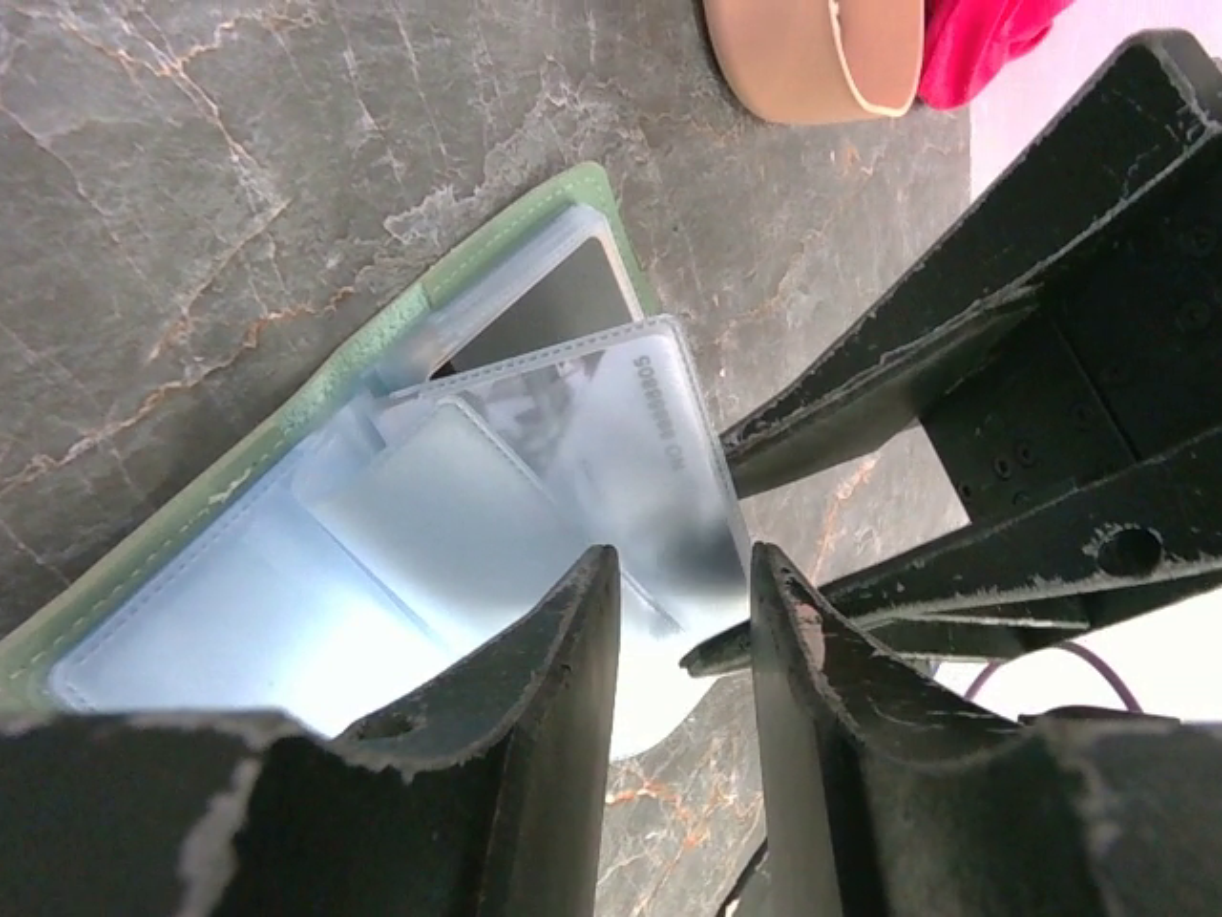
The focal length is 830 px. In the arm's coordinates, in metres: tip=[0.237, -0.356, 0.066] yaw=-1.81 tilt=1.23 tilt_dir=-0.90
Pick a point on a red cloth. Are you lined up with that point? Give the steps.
Red cloth: at (957, 71)
Where the gripper would land if it went straight down: (453, 542)
Error right in the image ≈ 0.317 m
Error up in the image ≈ 0.205 m
Image right, in the arm's axes = (cos(yaw), sin(yaw)) = (cos(-1.81), sin(-1.81)) = (-0.237, -0.972)
Image up, in the arm's axes = (-sin(yaw), cos(yaw)) = (0.972, -0.237)
Move = error right × image right + error up × image up = 0.317 × (-0.237, -0.972) + 0.205 × (0.972, -0.237) = (0.124, -0.357) m
New position = tip + move = (0.237, -0.356) + (0.124, -0.357) = (0.361, -0.713) m
Length of the move = √(0.124² + (-0.357)²) = 0.378 m
Lined up (within 0.02 m)? 0.378 ≥ 0.02, so no
